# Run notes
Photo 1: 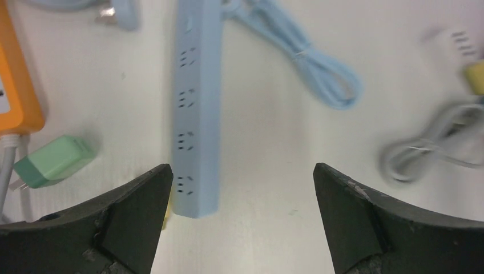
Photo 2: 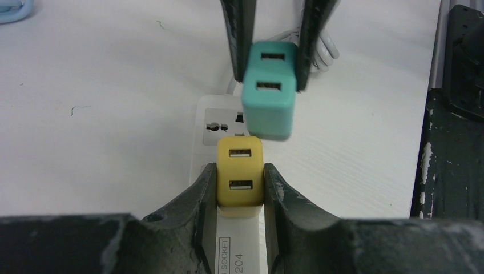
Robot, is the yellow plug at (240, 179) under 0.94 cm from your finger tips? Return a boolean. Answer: false
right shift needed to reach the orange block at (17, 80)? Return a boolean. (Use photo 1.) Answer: false
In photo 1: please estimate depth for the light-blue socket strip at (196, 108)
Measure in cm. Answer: 23 cm
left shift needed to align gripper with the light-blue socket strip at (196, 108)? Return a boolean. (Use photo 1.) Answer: true
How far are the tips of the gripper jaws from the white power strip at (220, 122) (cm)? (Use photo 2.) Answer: 6 cm
